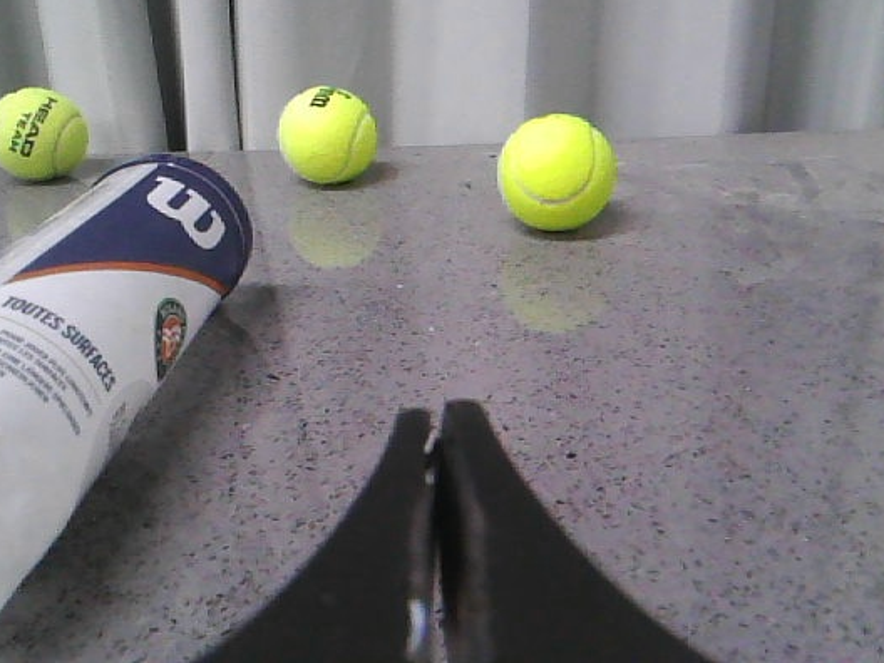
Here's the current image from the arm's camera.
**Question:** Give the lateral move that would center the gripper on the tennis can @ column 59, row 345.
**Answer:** Around 11.2 centimeters left.

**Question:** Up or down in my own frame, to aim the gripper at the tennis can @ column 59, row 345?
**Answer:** You'd move down.

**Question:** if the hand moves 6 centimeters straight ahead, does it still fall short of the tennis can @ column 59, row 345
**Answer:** yes

